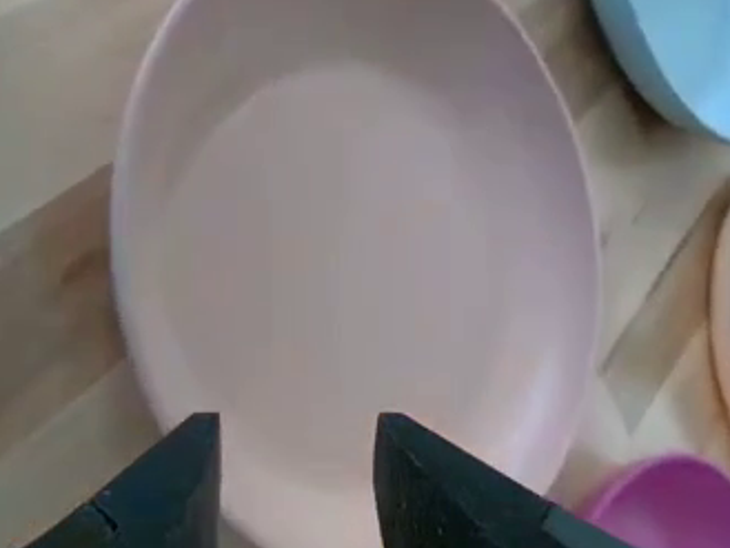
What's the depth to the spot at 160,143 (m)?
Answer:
Approximately 0.194 meters
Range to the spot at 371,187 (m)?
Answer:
Approximately 0.248 meters
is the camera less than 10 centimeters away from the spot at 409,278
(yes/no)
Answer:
No
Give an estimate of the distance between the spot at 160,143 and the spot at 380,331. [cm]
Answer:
Approximately 9.6 centimeters
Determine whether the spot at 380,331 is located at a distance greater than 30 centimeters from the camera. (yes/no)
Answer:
No
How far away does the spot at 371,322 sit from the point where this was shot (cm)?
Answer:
Approximately 24.2 centimeters
